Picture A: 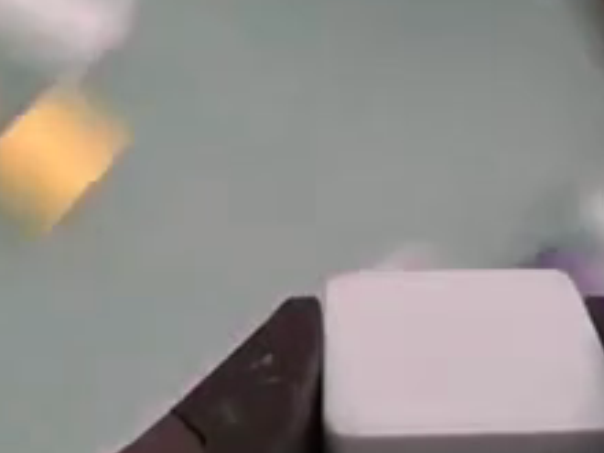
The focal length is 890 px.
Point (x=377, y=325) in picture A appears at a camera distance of 9.9 centimetres.
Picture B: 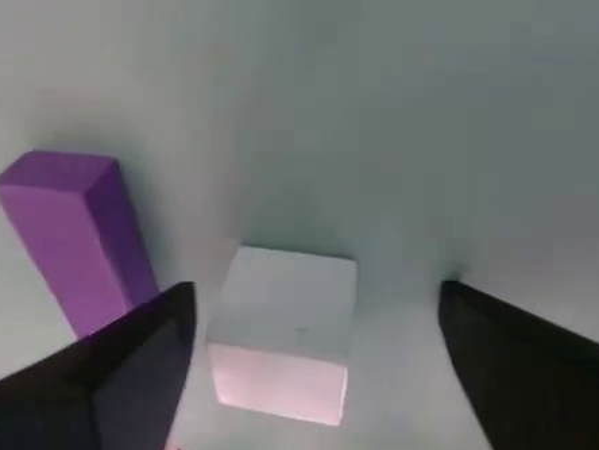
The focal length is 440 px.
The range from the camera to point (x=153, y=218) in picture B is 10.8 centimetres.
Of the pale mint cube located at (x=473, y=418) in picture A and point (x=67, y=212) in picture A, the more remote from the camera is point (x=67, y=212) in picture A.
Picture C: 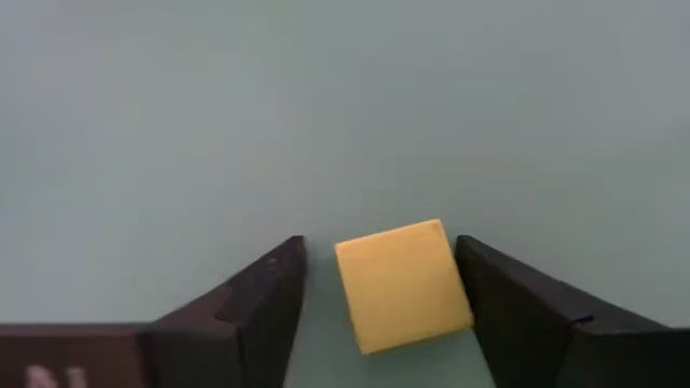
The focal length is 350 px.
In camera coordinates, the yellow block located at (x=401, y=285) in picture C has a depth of 8.5 centimetres.
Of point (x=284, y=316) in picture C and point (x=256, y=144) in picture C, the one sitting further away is point (x=256, y=144) in picture C.
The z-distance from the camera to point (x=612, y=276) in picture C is 9.5 centimetres.
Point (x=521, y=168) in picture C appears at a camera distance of 10.3 centimetres.
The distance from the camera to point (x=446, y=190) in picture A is 44.8 centimetres.
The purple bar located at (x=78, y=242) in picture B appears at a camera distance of 9.9 centimetres.
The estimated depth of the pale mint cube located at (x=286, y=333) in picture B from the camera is 8.9 centimetres.
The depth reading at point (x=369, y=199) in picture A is 41.0 centimetres.
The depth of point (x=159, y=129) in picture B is 9.0 centimetres.
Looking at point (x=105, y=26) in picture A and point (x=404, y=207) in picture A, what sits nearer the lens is point (x=105, y=26) in picture A.
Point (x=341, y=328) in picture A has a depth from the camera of 9.8 centimetres.
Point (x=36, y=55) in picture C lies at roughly 11.5 centimetres from the camera.
